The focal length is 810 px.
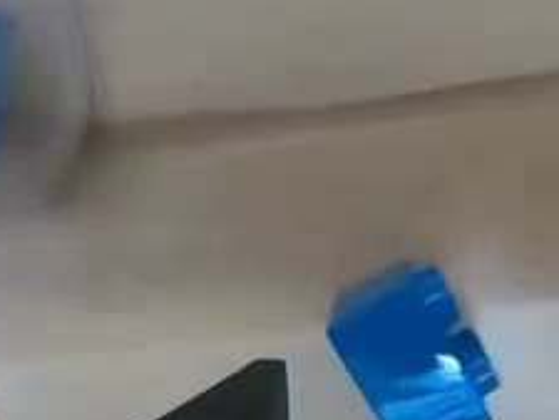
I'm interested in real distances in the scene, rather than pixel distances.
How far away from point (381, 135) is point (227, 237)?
4.1cm

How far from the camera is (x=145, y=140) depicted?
0.599ft

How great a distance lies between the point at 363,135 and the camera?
0.176m

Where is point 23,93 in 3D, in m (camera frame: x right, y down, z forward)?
(-0.053, -0.025, 0.184)

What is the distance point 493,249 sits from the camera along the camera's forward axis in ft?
0.574

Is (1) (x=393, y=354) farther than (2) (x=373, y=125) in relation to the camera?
No

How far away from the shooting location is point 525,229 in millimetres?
174

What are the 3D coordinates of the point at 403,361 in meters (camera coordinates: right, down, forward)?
(0.024, 0.029, 0.151)

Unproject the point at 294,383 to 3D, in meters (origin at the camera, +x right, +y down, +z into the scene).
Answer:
(0.004, 0.040, 0.184)

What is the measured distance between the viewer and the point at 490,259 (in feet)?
0.575

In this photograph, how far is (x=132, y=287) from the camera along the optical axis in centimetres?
18.7

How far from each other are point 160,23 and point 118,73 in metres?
0.014

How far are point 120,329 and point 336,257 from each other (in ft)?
0.169

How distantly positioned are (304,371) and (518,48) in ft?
0.283

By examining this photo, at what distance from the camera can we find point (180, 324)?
0.612ft

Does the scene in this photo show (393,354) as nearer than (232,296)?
Yes

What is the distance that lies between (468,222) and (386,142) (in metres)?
0.025

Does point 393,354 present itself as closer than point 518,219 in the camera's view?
Yes

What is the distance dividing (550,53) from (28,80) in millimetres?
112

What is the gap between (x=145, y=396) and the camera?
0.622 feet

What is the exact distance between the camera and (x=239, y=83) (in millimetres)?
178
